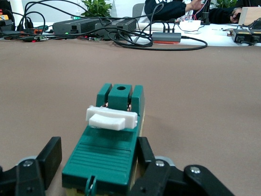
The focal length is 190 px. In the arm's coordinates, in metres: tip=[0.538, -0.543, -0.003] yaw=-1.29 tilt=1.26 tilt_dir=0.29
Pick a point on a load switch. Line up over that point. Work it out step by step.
Load switch: at (105, 158)
Going straight down, the gripper lands at: (102, 153)
Error right in the image ≈ 0.005 m
Error up in the image ≈ -0.033 m
Image right, in the arm's axes = (cos(yaw), sin(yaw)) = (cos(-1.29), sin(-1.29)) = (0.277, -0.961)
Image up, in the arm's axes = (-sin(yaw), cos(yaw)) = (0.961, 0.277)
Move = error right * image right + error up * image up = 0.005 * (0.277, -0.961) + (-0.033) * (0.961, 0.277) = (-0.030, -0.014) m
Goal = tip + move = (0.538, -0.543) + (-0.030, -0.014) = (0.508, -0.557) m
Distance to move = sqrt((-0.030)^2 + (-0.014)^2) = 0.033 m
Lined up already (within 0.02 m)? 0.033 >= 0.02, so no
